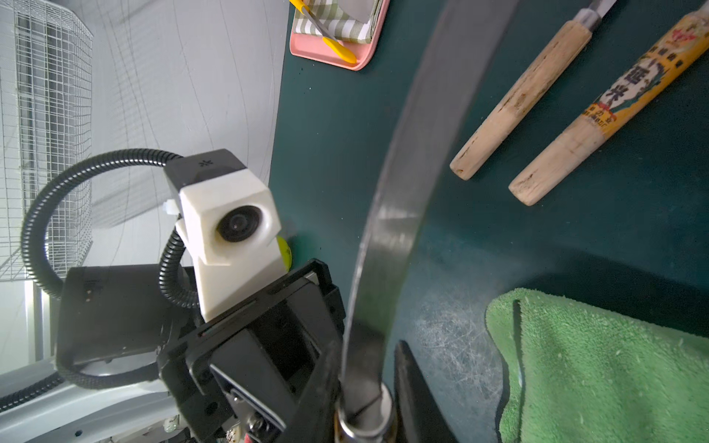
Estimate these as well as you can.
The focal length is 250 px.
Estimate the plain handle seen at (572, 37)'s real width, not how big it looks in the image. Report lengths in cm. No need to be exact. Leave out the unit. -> 2
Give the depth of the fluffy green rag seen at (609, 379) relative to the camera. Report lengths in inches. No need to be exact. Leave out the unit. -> 5
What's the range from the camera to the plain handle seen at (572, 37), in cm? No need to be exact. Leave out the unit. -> 18
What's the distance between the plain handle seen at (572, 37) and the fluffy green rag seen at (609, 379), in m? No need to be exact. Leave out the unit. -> 0.21
